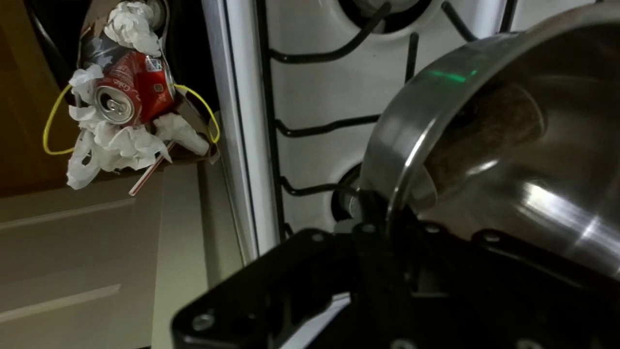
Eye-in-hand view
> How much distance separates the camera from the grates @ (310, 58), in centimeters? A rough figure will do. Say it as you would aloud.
Twenty-six centimetres
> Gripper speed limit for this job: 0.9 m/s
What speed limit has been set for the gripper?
0.9 m/s
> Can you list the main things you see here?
Metal pot, stove with black grates, trash with a red can, black gripper
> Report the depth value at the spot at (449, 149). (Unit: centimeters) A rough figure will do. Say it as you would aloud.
Twenty-one centimetres
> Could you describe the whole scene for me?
A shiny metal pot is tilted above a white stovetop with black grates, with a black gripper at its rim. To the left of the stove is trash holding crumpled white paper and a red soda can, with yellow loops at its sides. Pale cabinet-like panels and a brown surface fill the rest of the left side.
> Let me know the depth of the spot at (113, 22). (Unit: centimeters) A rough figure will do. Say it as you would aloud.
Forty-five centimetres
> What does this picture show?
A black gripper is at the rim of a shiny metal pot over a white stove, with an open trash container beside it.
